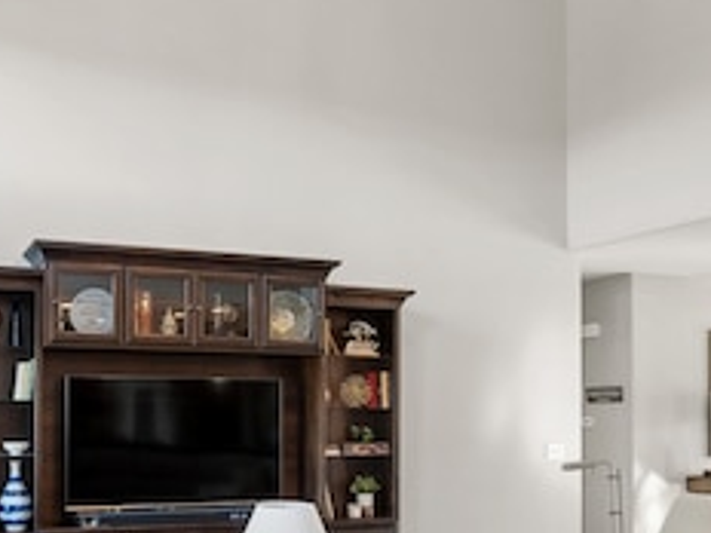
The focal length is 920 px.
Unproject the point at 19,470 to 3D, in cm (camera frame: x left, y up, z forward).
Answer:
(199, -119, 510)

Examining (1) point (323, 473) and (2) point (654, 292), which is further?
(2) point (654, 292)

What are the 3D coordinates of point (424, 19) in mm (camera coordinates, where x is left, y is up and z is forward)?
(-438, 1769, 7363)

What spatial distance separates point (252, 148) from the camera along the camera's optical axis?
6.45m

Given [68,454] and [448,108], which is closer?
[68,454]

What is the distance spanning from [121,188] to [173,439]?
167cm

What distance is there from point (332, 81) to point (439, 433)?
263 cm

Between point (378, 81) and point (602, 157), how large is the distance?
1813mm

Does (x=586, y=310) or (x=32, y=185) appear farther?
(x=586, y=310)

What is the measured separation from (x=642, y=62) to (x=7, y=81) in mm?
4456

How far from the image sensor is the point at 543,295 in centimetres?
748

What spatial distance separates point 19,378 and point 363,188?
112 inches

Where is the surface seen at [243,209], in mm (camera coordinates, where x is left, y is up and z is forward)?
(788, 367, 6343)

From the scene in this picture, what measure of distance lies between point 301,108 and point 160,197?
126 cm

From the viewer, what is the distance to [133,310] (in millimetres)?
5248

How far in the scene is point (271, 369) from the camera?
6.02 m

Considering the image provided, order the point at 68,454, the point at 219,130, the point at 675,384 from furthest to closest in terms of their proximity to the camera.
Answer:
the point at 675,384 > the point at 219,130 > the point at 68,454

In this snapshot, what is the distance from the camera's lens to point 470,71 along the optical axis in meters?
7.49

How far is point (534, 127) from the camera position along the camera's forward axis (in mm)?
7716

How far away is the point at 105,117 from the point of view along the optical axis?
594cm

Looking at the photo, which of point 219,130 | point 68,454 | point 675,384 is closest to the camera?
point 68,454

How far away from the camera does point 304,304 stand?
5870 mm

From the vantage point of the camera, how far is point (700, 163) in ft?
22.1
